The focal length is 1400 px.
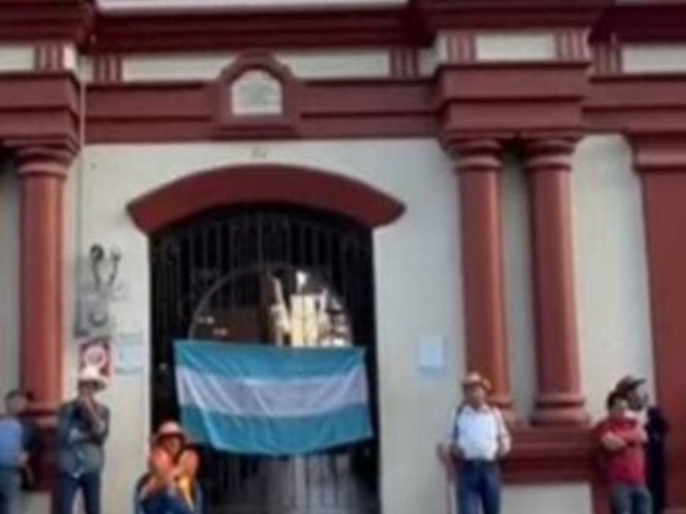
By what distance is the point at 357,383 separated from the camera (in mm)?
12968

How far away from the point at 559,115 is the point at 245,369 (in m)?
3.75

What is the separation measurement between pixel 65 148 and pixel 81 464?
299 centimetres

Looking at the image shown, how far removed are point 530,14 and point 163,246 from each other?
13.4 feet

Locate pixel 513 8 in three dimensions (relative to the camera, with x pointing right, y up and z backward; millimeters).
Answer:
(1581, 2308, -13080)

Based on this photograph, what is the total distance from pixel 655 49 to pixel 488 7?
71.9 inches

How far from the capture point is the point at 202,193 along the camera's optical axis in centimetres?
1323

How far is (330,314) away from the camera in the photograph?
44.1 ft

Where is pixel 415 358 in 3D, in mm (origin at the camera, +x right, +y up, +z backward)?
(678, -952, -13111)

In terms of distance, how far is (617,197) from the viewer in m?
13.5

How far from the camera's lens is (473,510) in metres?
12.0

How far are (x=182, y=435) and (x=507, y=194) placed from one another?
388 centimetres

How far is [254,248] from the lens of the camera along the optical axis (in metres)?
13.4

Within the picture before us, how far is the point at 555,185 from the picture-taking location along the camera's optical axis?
13.1 metres

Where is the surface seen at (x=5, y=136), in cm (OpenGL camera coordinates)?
(-312, 111, -1286)

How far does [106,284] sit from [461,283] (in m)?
3.32

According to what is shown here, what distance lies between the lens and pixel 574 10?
13088 mm

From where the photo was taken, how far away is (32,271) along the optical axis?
41.8 feet
